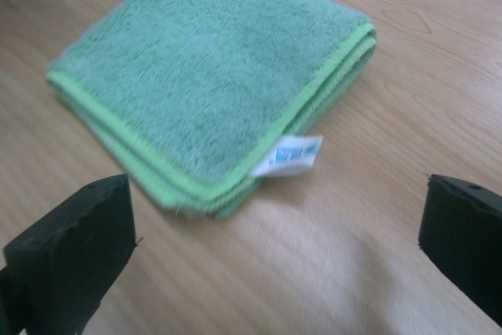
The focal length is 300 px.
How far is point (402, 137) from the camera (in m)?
0.145
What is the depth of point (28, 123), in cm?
16.1
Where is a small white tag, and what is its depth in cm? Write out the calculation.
Position in the image: (289, 158)
Edges: (286, 136), (286, 175)
Size in the image = 175 − 136 = 39 px
Actual size ≈ 1.8 cm
Depth = focal length × actual size ÷ size in the image = 300 × 1.8 ÷ 39 = 13.8 cm
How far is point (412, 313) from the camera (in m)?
0.111
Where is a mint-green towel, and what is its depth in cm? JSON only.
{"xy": [191, 78], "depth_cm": 15.3}
